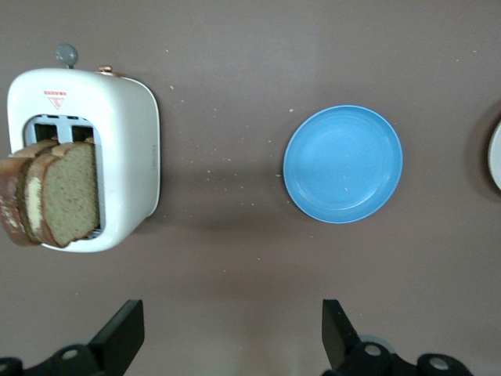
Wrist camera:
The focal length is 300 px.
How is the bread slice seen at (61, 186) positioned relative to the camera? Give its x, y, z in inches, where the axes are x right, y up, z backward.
[-7.9, 0.2, -12.4]
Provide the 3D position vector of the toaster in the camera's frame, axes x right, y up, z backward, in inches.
[-7.9, 3.8, -13.2]
